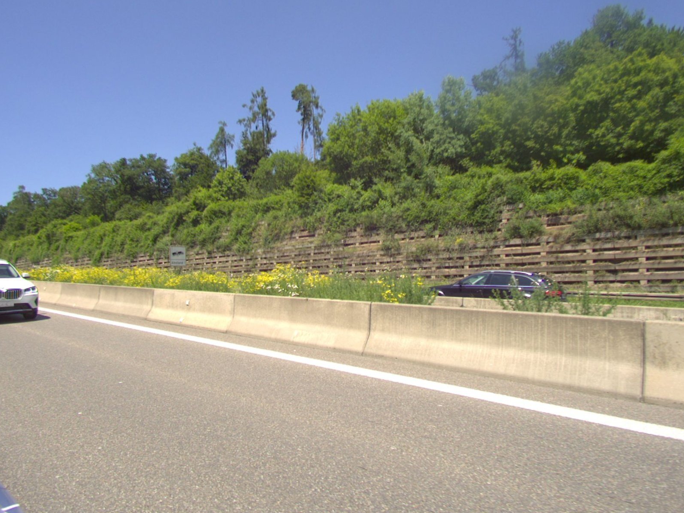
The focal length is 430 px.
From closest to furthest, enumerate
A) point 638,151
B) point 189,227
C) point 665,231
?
point 665,231
point 638,151
point 189,227

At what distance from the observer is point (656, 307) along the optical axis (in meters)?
6.45

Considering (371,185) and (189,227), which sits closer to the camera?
(371,185)

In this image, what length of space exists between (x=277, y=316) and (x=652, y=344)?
5627 mm

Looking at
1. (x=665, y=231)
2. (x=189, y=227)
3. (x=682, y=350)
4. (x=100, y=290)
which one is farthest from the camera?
(x=189, y=227)

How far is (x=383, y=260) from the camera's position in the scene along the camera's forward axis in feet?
111

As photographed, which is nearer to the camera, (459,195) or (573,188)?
(573,188)

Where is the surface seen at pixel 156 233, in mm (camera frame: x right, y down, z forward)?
(-25247, -2983, 56946)

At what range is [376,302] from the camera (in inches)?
322

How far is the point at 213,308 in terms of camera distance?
9419 millimetres

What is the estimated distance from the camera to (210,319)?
9.34 meters

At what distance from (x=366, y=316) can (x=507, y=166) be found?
31.7 meters

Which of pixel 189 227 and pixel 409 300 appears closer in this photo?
pixel 409 300

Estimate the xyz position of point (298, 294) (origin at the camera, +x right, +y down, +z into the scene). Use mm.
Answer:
(-879, 733, 8505)

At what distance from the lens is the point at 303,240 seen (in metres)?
40.2

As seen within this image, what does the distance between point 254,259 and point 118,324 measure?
1320 inches

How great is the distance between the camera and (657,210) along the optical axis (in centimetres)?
2404

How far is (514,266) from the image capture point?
27957 millimetres

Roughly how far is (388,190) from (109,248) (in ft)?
165

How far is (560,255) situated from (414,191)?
11220mm

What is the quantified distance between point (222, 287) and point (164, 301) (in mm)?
1527

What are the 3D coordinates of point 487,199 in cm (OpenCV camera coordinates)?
(984, -379, 2981)

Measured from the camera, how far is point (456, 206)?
3130 cm
